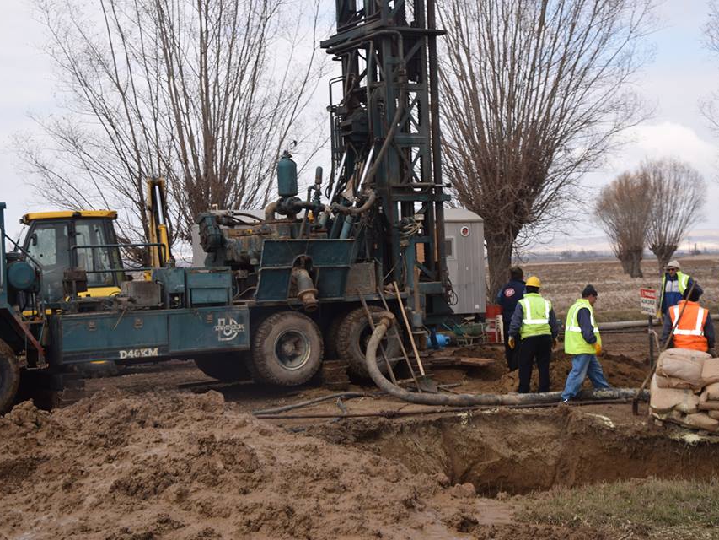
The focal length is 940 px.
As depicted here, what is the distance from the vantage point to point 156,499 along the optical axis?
26.2 feet

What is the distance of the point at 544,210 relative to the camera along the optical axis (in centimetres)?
2242

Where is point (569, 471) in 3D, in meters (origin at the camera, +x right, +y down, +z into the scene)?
(2.47, 2.37, 11.12)

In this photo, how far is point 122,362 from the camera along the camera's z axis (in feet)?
42.9

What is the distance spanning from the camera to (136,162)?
20.1 meters

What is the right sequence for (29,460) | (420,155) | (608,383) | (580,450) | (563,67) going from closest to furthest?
(29,460), (580,450), (608,383), (420,155), (563,67)

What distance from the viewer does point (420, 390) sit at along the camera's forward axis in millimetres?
13281

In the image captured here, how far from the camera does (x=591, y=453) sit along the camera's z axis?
1090 centimetres

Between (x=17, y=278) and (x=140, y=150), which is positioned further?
(x=140, y=150)

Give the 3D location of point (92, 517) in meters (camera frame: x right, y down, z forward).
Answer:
(-2.16, 2.00, 7.62)

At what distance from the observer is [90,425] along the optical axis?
10.2m

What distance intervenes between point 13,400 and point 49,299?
319cm

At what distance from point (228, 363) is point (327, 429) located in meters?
5.21

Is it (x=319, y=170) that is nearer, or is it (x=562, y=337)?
(x=319, y=170)

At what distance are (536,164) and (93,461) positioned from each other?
590 inches

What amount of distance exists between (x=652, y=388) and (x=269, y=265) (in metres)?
5.86

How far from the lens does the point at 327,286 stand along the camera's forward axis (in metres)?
14.3

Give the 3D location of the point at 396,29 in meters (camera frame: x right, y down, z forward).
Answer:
(0.59, -3.85, 15.14)

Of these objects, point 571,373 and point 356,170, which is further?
point 356,170

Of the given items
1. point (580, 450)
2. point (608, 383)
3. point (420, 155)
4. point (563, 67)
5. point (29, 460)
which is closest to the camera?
point (29, 460)

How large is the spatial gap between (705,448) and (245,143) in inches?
522

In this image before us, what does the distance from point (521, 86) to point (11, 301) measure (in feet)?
44.1

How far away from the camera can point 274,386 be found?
47.9ft
